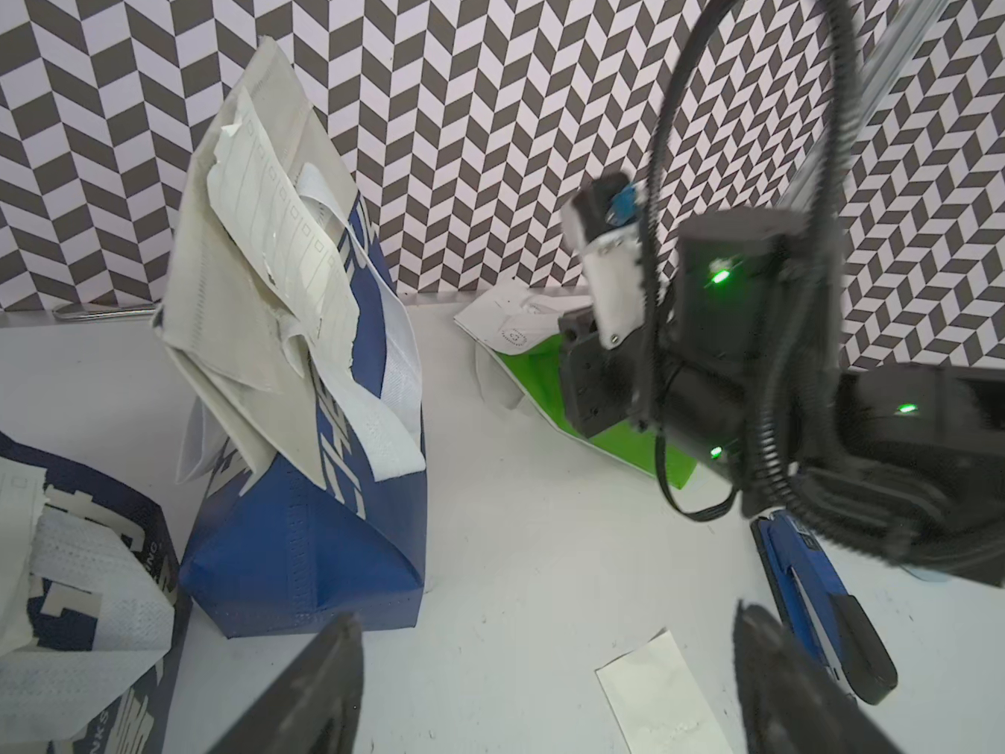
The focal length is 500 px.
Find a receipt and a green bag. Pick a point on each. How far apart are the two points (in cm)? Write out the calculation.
Receipt: pixel (259, 208), depth ≈ 19.6 cm
Green bag: pixel (528, 370), depth ≈ 52.3 cm
Difference across the image ≈ 13.3 cm
Depth difference = 52.3 - 19.6 = 32.7 cm
Straight-line distance = sqrt(difference across the image^2 + depth difference^2) = sqrt(13.3^2 + 32.7^2) = 35.3 cm
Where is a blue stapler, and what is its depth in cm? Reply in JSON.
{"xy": [821, 612], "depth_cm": 40.1}
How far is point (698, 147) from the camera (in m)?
0.627
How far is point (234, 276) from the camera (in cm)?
17.0
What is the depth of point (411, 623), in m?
0.326
